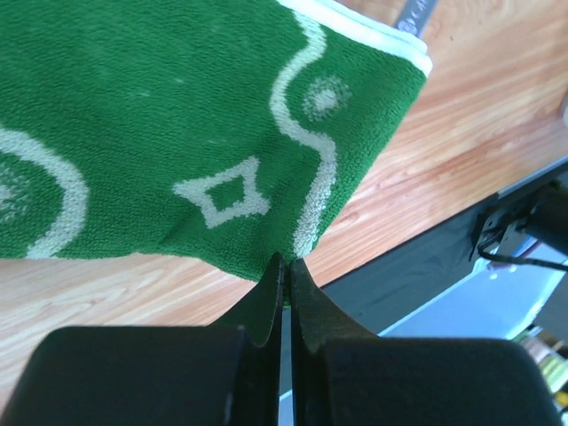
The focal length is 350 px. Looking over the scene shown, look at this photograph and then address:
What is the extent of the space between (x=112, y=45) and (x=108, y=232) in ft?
0.225

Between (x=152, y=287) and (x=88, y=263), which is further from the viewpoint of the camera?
(x=152, y=287)

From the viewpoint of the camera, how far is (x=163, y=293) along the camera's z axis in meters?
0.187

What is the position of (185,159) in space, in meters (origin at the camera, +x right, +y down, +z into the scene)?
(-0.042, -0.023, 0.140)

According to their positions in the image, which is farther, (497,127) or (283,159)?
(497,127)

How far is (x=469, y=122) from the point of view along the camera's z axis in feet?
0.818

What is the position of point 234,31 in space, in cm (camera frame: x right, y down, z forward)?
(-2.0, -6.7, 12.4)

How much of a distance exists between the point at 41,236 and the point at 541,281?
0.771 m

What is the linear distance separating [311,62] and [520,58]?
0.188 meters

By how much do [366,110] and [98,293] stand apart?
149 millimetres

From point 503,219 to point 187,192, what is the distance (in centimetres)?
34.4

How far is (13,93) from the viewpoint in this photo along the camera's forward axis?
0.104m

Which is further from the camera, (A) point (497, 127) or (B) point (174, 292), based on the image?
(A) point (497, 127)

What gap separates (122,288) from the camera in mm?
171

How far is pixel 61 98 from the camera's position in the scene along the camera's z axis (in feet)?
0.364

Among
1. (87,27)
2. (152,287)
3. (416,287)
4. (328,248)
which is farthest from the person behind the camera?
(416,287)

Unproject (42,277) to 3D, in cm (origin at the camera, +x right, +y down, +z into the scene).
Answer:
(-10.6, 2.6, 14.6)

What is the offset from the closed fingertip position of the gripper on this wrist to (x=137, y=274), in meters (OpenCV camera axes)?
(-0.075, 0.009, 0.022)

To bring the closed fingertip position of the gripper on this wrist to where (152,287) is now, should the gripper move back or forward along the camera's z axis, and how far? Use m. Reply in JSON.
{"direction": "forward", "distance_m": 0.031}

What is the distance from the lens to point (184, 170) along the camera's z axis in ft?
0.467

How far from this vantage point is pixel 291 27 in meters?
0.131

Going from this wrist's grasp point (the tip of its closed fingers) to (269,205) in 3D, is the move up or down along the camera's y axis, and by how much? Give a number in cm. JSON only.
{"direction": "up", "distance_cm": 2.5}

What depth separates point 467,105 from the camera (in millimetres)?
236

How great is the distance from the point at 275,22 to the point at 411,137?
0.425ft

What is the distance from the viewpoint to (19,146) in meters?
0.110

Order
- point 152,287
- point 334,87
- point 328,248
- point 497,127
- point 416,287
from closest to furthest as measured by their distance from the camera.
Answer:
point 334,87 < point 152,287 < point 328,248 < point 497,127 < point 416,287

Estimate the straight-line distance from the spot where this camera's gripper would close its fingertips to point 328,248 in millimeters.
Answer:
98
